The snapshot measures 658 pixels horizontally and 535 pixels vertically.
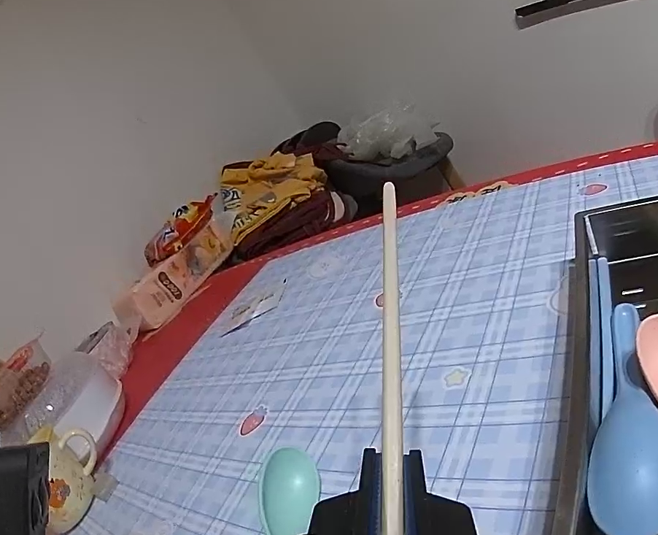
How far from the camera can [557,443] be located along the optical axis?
17.9cm

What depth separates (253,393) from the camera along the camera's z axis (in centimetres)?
38.7

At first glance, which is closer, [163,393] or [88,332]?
[163,393]

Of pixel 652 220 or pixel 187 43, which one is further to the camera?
pixel 187 43

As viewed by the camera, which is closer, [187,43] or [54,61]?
[54,61]

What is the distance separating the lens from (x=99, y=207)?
0.871 meters

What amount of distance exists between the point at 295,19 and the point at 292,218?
2.441ft

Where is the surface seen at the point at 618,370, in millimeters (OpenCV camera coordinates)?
(137, 45, 176)

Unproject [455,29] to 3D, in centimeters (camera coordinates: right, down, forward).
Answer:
(31.0, -65.6, 105.7)

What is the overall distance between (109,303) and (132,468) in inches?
20.73

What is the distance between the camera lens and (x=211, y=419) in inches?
15.38

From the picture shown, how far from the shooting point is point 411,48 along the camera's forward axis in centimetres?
114.1

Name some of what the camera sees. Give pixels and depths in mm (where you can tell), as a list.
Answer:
- cream chopstick [389, 334]
- metal tray [574, 371]
- blue spoon [628, 473]: 114 mm

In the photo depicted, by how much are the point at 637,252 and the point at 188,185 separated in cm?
99.6

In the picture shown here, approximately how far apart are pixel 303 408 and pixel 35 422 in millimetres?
352

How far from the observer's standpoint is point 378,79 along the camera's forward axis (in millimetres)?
1234

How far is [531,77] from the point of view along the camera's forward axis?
40.46 inches

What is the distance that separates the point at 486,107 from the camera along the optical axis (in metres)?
1.135
